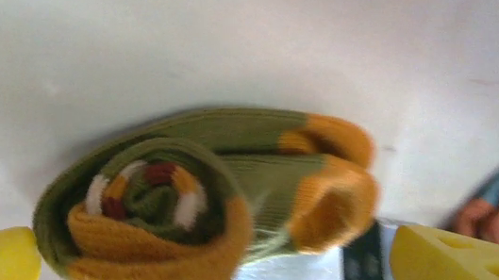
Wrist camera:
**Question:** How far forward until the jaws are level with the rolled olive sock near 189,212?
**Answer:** Roughly 1.8 centimetres

